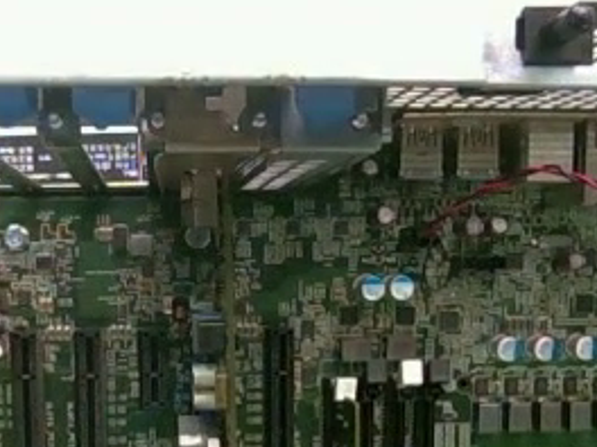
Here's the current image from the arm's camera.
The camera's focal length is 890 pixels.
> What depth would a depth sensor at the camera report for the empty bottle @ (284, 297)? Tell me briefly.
I can't find the empty bottle in this picture.
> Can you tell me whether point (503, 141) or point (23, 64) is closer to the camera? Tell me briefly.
Point (23, 64), by the look of it.
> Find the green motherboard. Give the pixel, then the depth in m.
(471, 292), 0.302m
